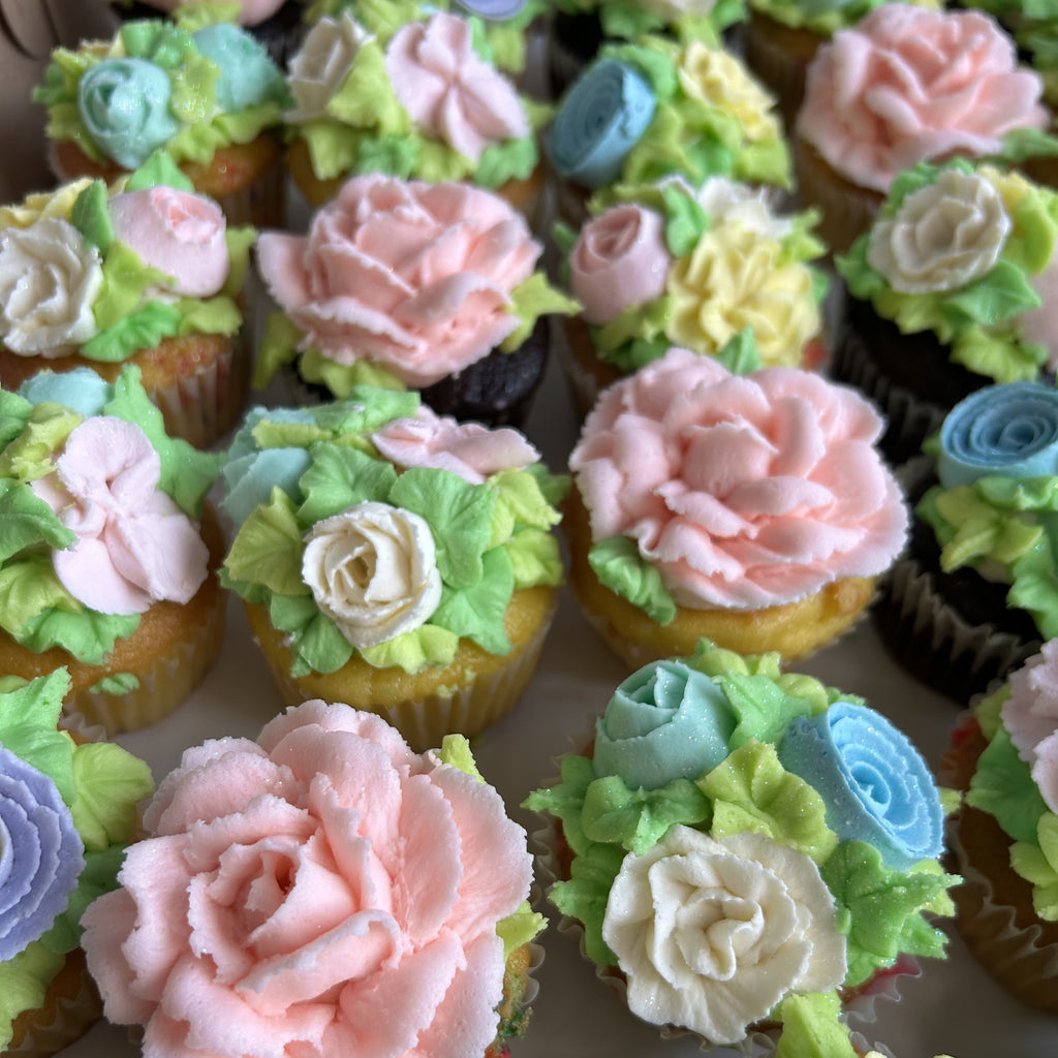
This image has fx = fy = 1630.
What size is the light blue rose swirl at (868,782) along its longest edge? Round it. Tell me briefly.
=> Roughly 3 centimeters.
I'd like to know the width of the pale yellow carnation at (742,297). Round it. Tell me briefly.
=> Roughly 4 centimeters.
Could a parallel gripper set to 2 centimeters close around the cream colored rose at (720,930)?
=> no
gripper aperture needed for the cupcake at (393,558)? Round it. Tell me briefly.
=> About 7 centimeters, judging by the image.
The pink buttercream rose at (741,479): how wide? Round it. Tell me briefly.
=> About 7 centimeters.
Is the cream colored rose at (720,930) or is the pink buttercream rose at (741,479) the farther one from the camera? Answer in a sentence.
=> That would be the pink buttercream rose.
